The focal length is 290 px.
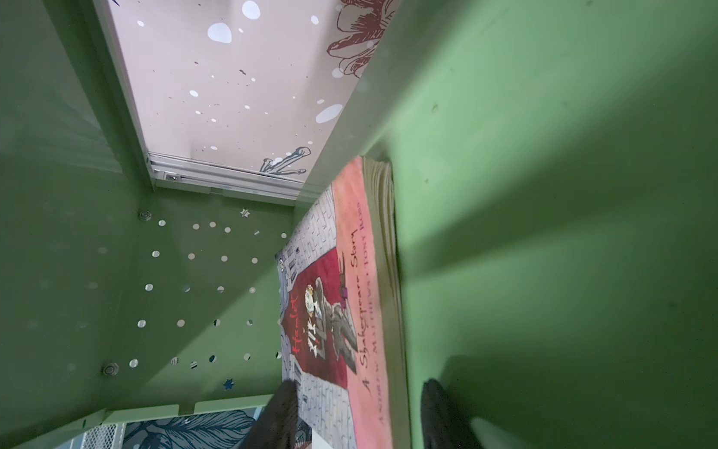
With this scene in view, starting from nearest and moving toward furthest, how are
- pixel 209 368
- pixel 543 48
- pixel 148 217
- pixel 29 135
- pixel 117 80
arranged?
pixel 543 48 < pixel 29 135 < pixel 117 80 < pixel 209 368 < pixel 148 217

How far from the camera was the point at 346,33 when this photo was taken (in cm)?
41.2

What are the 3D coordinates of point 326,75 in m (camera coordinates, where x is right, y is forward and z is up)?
(-0.053, 0.475, 0.227)

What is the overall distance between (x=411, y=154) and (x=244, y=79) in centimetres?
45.7

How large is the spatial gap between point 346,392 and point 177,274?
0.22m

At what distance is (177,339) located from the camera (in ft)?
0.85

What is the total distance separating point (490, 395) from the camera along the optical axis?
7.8 centimetres

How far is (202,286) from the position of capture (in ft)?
0.93

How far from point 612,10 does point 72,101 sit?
22.7 cm

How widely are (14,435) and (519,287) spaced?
0.22 m

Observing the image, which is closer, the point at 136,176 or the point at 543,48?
the point at 543,48

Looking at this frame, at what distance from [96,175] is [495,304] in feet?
0.80

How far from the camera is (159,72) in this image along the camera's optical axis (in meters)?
0.47

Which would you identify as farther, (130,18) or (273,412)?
(130,18)

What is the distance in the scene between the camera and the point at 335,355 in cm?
15.5

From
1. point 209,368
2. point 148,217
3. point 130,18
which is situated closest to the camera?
point 209,368

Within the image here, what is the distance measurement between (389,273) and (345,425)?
0.08m

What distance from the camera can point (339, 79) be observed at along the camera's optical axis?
481 millimetres

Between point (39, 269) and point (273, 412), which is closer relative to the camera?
point (273, 412)

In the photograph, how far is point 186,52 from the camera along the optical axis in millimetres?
434

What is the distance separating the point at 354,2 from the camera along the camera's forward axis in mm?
376

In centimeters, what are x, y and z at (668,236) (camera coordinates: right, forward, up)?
(5.4, 5.1, -0.2)

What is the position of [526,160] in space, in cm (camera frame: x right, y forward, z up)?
(4.4, 7.6, 1.6)
